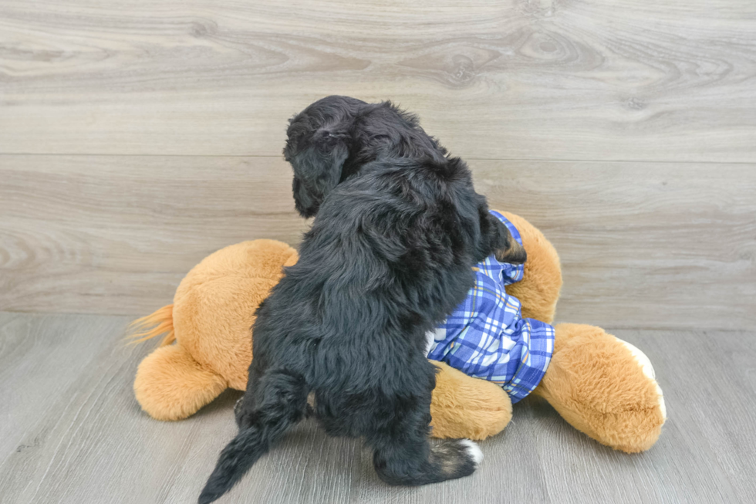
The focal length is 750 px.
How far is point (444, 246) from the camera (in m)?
0.56
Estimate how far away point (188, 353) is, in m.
0.71
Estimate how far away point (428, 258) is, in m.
0.55
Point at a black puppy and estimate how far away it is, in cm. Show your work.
Pixel: (366, 295)
Edges: (338, 434), (399, 113)
Apparent span = sqrt((399 - 338)**2 + (434 - 113)**2) = 327 px
Actual span ~ 24.3 cm
Depth = focal length * actual span / apparent span = 750 * 24.3 / 327 = 55.7 cm
